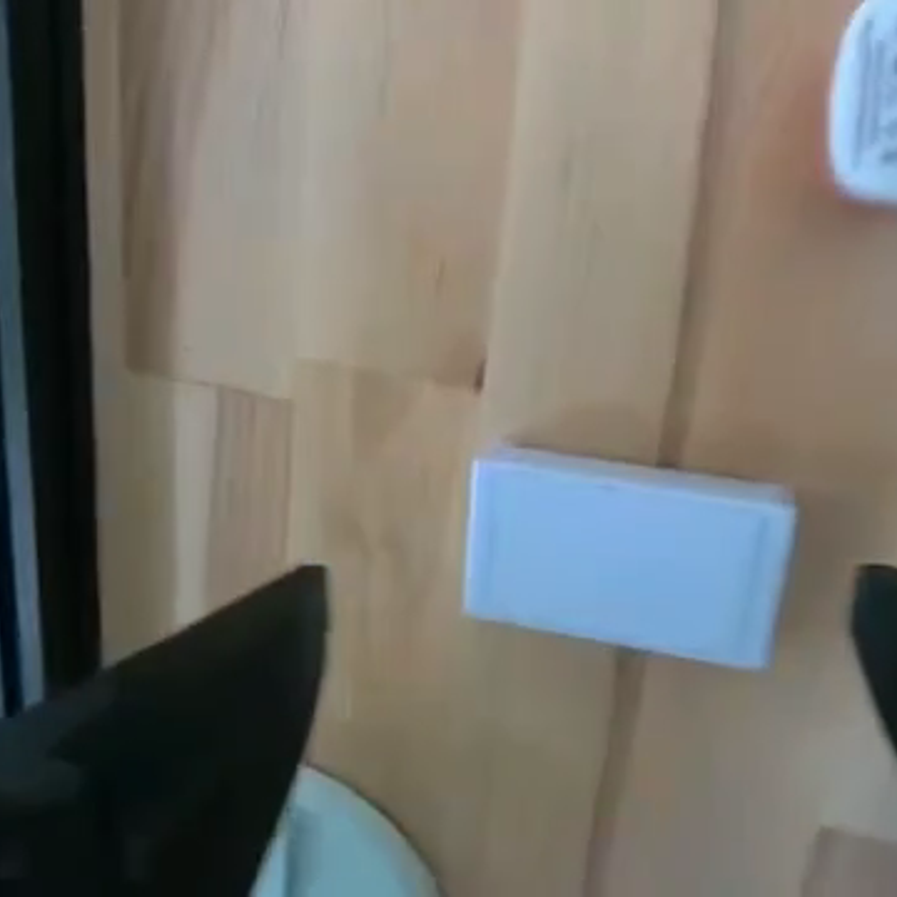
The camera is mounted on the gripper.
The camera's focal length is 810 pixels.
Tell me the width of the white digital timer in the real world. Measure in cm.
About 3.8cm
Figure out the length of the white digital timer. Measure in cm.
About 6.5cm
